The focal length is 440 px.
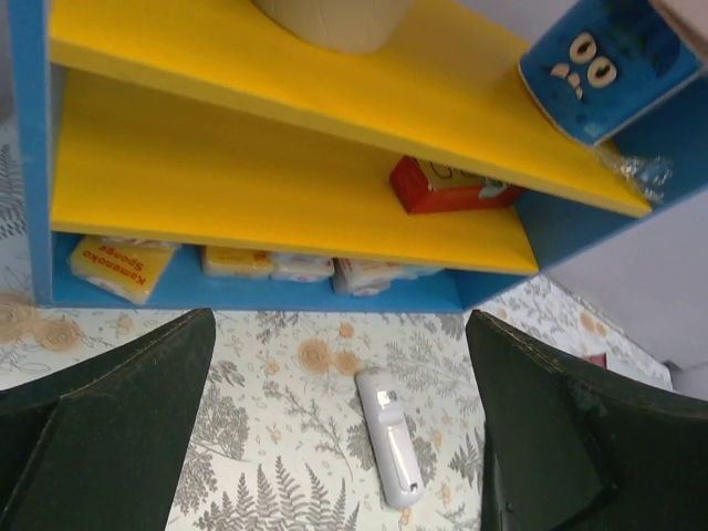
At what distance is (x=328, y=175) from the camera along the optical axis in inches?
15.72

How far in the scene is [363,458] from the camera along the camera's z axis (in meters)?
0.450

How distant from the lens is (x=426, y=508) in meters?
0.462

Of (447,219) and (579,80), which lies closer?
(579,80)

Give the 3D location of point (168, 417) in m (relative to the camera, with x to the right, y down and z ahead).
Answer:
(-0.046, 0.039, 0.113)

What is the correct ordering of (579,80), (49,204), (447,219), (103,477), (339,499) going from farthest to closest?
(447,219) → (339,499) → (579,80) → (49,204) → (103,477)

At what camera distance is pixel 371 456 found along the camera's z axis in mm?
455

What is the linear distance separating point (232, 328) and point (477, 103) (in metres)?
0.305

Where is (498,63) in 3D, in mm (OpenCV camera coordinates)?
(134, -180, 376)

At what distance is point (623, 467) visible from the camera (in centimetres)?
6.7

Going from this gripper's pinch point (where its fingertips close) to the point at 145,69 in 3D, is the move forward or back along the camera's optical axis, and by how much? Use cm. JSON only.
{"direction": "forward", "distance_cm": 3.1}

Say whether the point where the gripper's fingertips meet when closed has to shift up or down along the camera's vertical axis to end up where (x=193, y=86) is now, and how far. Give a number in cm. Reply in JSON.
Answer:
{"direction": "up", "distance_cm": 10.0}

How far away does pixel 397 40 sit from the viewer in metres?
0.300

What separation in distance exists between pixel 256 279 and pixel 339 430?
0.181 meters

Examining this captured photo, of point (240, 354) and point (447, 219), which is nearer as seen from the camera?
point (240, 354)

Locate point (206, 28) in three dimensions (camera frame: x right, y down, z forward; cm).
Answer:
(-6.7, -11.6, 20.6)

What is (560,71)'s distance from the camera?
361 millimetres

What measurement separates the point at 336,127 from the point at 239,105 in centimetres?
5.3

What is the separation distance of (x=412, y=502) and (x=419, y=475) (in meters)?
0.028

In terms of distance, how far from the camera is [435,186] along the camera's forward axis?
407mm

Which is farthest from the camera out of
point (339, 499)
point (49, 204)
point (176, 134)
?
point (339, 499)

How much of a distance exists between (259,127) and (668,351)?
37.22 inches

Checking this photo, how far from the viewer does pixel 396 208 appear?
43.0 centimetres

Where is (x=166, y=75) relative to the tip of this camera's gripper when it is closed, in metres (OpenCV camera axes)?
(-0.076, -0.102, 0.036)

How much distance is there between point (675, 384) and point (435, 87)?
955mm

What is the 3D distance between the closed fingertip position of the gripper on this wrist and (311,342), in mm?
338
